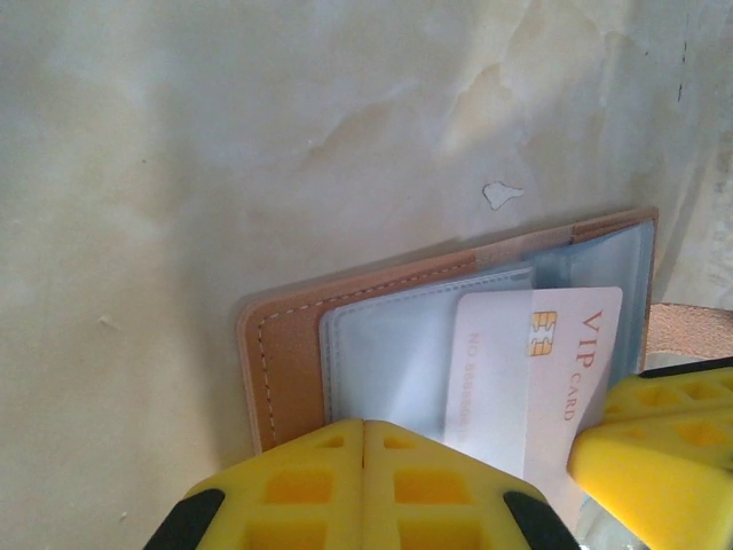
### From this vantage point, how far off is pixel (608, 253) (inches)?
Around 5.2 inches.

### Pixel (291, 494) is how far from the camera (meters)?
0.073 meters from the camera.

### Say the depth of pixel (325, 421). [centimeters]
About 8.8 centimeters.

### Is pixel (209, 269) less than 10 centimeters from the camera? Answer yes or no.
yes

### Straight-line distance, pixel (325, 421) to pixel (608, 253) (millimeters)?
Somewhere around 98 millimeters.

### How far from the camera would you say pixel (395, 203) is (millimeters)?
Estimated at 95 millimeters.

